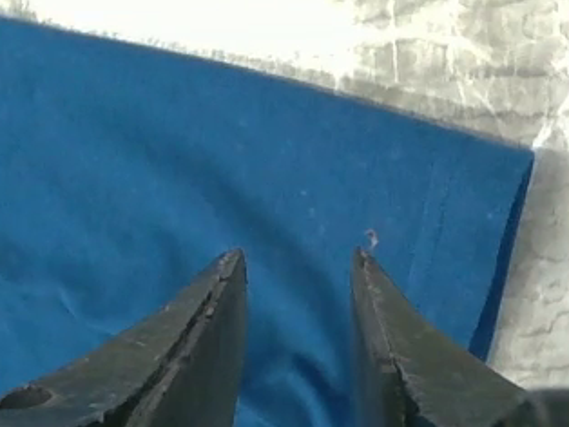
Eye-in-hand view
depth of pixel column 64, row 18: 0.269 meters.
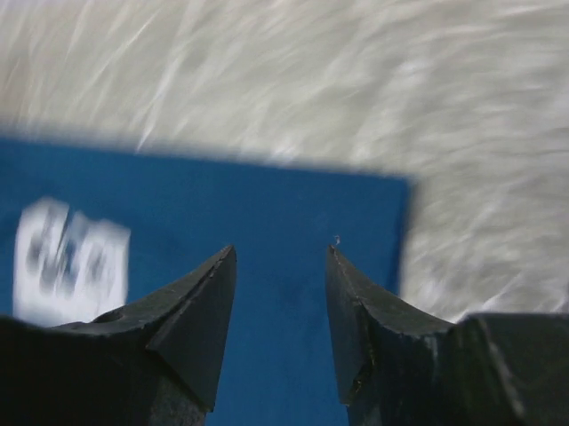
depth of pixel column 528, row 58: 0.222 meters.
